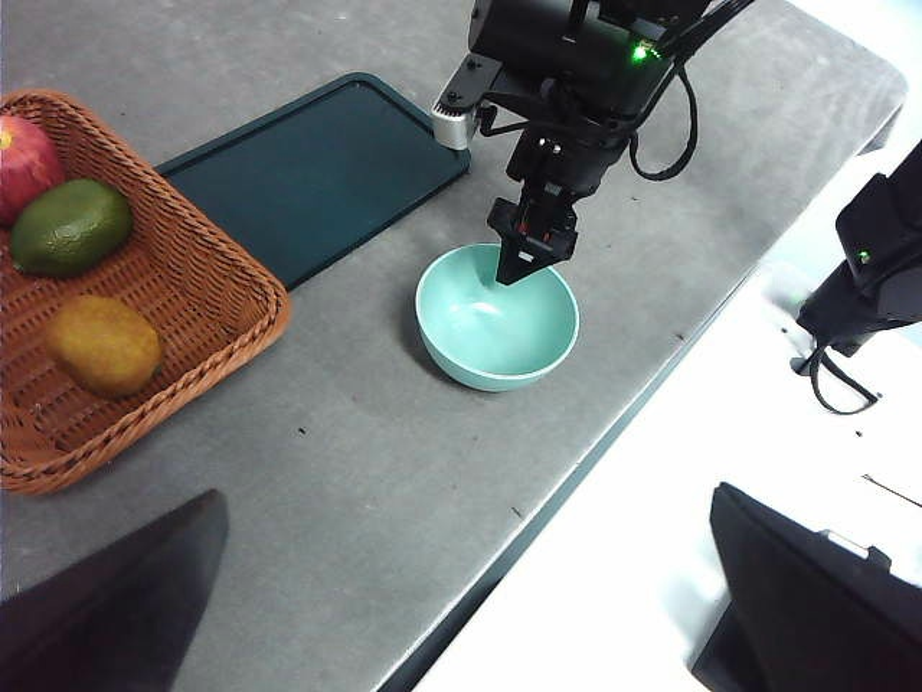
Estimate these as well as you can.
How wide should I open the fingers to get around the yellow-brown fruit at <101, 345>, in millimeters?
approx. 69mm
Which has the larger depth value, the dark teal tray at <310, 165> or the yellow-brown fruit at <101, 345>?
the dark teal tray
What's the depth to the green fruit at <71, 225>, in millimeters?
approx. 441mm
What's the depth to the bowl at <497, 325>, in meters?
approx. 0.518m
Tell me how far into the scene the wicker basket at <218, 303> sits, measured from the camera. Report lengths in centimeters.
approx. 46.2cm
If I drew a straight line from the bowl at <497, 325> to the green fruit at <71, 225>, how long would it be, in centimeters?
approx. 30.6cm
